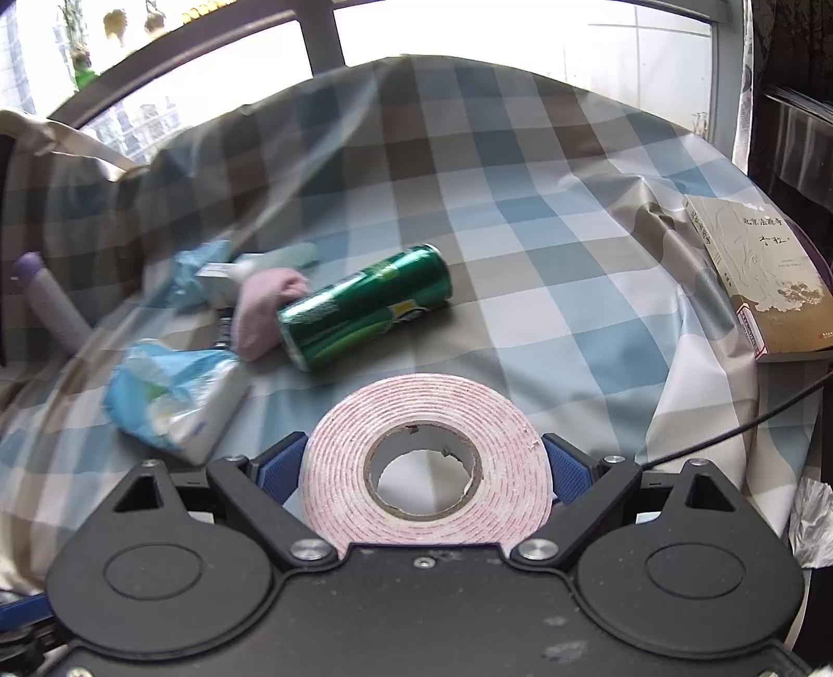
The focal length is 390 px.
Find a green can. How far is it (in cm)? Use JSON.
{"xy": [363, 306], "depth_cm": 29.0}
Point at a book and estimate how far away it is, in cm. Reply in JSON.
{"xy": [742, 257], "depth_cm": 27.6}
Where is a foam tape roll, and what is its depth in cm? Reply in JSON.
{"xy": [458, 417], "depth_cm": 14.2}
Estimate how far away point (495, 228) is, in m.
0.416
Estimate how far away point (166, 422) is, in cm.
23.8
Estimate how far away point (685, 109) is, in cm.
82.4
